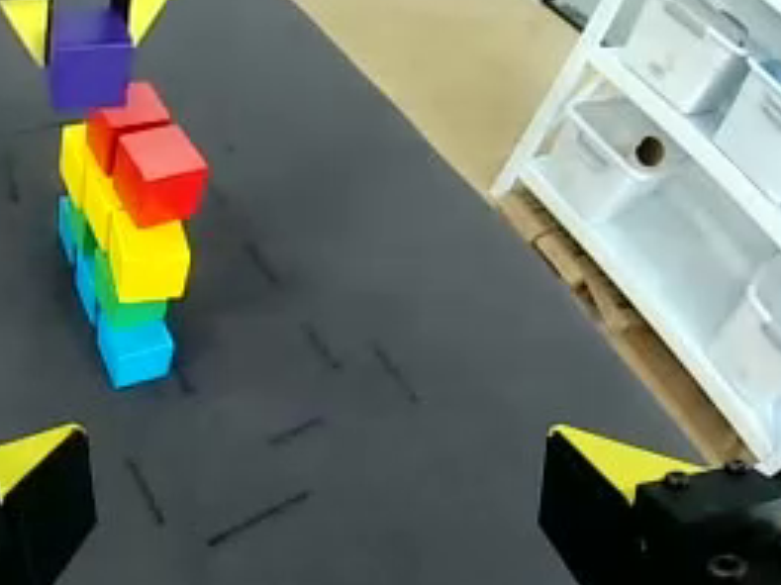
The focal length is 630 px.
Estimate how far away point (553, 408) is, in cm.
38.0
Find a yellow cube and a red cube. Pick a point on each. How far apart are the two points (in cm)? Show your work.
Yellow cube: pixel (146, 253), depth ≈ 26.3 cm
Red cube: pixel (158, 164), depth ≈ 25.4 cm
Offset in the image plane ≈ 3.9 cm
Depth offset = 26.3 - 25.4 = 0.9 cm
Straight-line distance = √(offset in the image plane² + depth offset²) = √(3.9² + 0.9²) = 4.0 cm
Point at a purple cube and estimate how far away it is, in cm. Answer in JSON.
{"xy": [93, 46], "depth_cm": 20.9}
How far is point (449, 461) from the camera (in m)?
0.331
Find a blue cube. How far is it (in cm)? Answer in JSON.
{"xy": [138, 354], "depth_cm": 29.0}
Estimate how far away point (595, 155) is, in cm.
154.4
